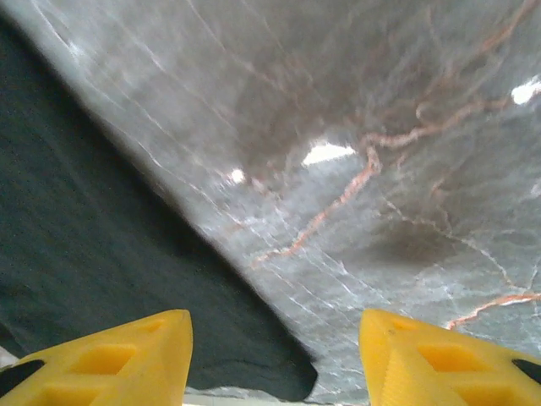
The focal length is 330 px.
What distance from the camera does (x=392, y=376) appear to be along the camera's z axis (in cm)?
6.9

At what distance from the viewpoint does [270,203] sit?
10.1 cm

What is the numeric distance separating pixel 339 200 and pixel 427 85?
37 millimetres

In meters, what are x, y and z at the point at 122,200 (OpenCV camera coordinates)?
(-0.052, 0.000, 0.112)

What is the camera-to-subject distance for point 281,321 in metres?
0.139

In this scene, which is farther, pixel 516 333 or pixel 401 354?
pixel 516 333

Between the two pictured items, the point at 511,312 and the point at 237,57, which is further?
the point at 511,312

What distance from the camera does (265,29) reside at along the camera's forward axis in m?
0.071

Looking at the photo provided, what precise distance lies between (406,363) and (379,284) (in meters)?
0.048

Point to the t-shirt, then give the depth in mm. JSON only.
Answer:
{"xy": [76, 254], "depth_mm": 140}

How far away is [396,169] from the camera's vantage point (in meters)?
0.083

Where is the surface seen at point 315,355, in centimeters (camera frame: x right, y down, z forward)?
(1.9, 7.0, 14.8)

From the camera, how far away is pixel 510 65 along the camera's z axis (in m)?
0.064

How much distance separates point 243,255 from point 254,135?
4.8cm

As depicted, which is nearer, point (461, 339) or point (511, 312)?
point (461, 339)

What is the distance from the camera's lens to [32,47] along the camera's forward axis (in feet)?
0.292

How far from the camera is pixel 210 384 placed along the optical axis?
19.3 cm

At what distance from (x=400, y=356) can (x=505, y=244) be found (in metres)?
0.047
